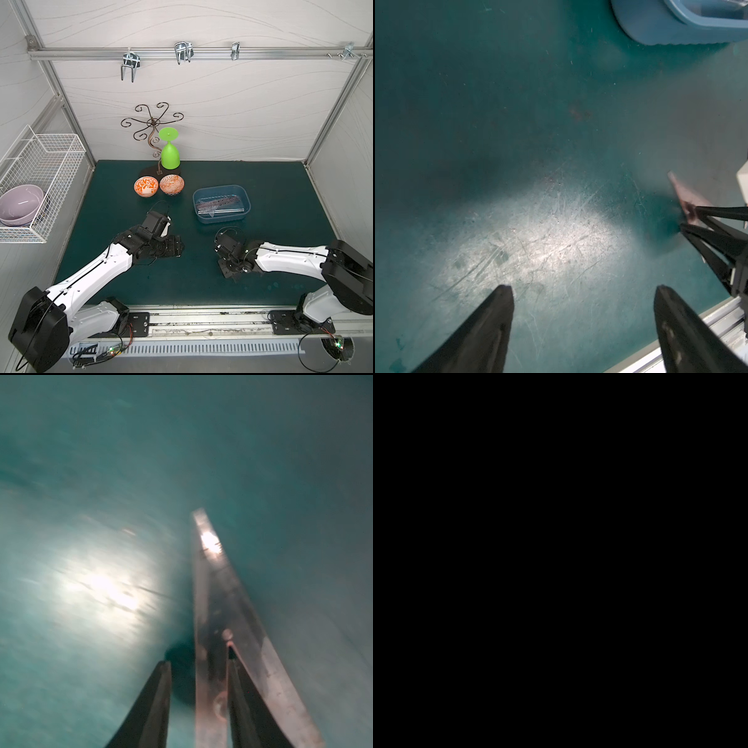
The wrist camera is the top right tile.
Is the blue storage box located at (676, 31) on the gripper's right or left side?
right

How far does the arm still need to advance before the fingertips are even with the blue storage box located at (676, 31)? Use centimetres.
15.0 centimetres

